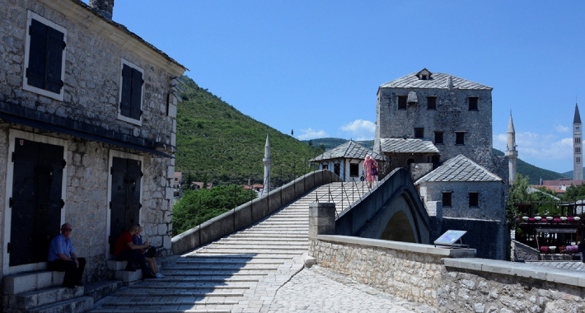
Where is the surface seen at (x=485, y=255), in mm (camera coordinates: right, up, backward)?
(13745, -7063, -36406)

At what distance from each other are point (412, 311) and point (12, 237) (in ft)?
21.6

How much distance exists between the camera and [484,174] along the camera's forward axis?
122 feet

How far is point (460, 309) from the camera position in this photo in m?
7.58

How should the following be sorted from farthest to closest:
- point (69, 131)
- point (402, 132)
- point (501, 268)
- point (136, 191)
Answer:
point (402, 132) → point (136, 191) → point (69, 131) → point (501, 268)

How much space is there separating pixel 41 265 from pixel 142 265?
2.61 metres

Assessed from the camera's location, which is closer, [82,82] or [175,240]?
[82,82]

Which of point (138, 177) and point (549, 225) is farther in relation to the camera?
point (549, 225)

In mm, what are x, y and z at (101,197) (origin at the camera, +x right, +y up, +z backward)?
(-3954, -845, -10609)

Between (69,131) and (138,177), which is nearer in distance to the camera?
(69,131)

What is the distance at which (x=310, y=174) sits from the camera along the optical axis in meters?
22.0

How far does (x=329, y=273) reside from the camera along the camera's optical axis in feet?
39.4

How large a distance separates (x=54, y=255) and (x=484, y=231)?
33165 mm

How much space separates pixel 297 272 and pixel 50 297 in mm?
5518

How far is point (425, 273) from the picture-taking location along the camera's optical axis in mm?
8641

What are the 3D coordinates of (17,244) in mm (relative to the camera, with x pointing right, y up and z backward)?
(-4430, -1415, -8250)

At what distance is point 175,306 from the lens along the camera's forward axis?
370 inches

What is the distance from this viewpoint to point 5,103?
7730mm

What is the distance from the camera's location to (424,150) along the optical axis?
41.5 meters

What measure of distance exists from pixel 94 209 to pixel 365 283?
19.1 ft

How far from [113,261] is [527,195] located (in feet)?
218

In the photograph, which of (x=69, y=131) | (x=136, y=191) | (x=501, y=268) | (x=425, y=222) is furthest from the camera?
(x=425, y=222)

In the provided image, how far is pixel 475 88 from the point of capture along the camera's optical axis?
44.0 m
